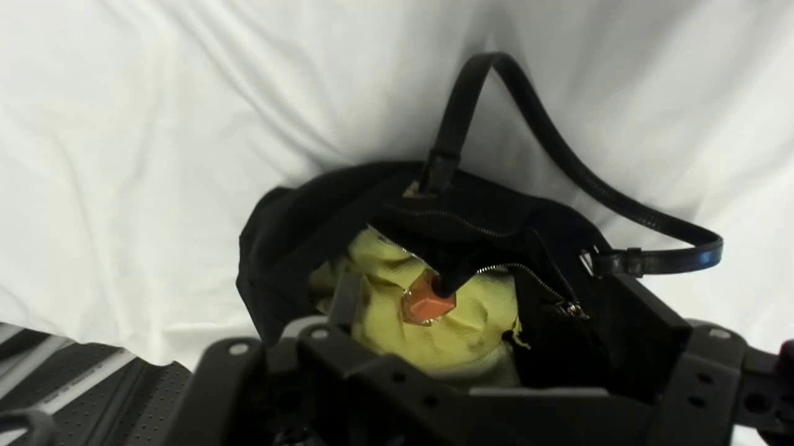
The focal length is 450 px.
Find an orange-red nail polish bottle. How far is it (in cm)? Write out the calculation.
Position in the image: (428, 300)
Opposite edges: (409, 287), (438, 317)
Apparent span = sqrt((438 - 409)**2 + (317 - 287)**2) = 42 px
Actual span ~ 3.3 cm
Depth = focal length * actual span / apparent span = 450 * 3.3 / 42 = 35.4 cm
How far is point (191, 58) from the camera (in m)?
0.337
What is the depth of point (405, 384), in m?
0.090
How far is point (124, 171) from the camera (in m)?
0.386
